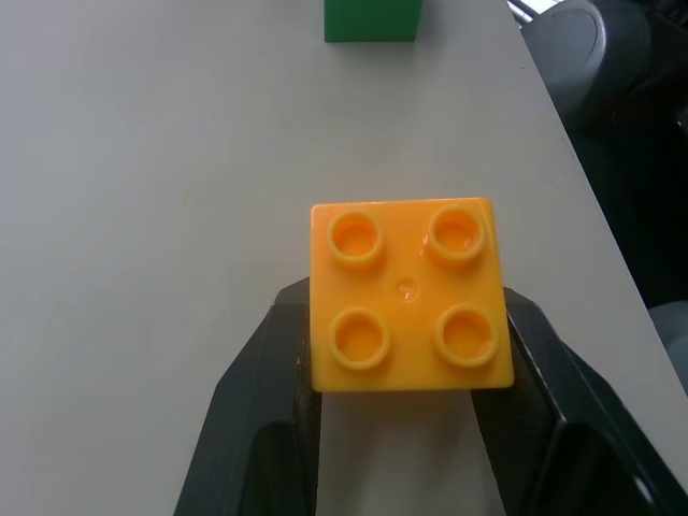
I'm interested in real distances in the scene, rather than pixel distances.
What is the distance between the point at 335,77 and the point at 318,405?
0.107 m

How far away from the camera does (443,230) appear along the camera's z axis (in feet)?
0.252

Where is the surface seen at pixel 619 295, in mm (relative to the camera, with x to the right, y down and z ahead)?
(70, 9, 106)

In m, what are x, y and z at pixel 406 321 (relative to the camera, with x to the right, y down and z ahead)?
(0.011, 0.011, 0.072)

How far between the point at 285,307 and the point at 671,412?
0.301ft

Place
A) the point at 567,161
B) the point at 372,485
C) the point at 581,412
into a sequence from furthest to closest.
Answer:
the point at 567,161 → the point at 372,485 → the point at 581,412

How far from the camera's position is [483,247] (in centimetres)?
7.6

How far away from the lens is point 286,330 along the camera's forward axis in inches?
2.93

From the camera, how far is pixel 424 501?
0.085 metres

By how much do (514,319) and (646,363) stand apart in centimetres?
4.9

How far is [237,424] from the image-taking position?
60 mm

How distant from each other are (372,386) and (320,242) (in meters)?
0.027

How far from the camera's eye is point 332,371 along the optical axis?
0.236 ft

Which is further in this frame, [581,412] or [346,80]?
[346,80]

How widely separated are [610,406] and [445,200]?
0.042 m

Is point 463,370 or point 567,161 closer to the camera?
point 463,370

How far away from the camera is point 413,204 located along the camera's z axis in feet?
0.257

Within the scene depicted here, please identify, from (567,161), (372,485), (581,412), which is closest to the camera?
(581,412)

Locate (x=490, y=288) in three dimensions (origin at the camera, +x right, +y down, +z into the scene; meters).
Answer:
(0.026, 0.005, 0.074)

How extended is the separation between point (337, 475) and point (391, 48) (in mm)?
133

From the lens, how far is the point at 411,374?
71mm

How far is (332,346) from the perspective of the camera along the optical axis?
0.069 metres
